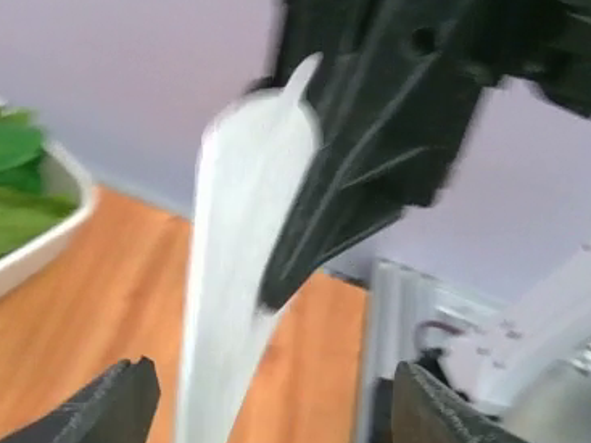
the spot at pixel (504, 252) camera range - 89.9 centimetres
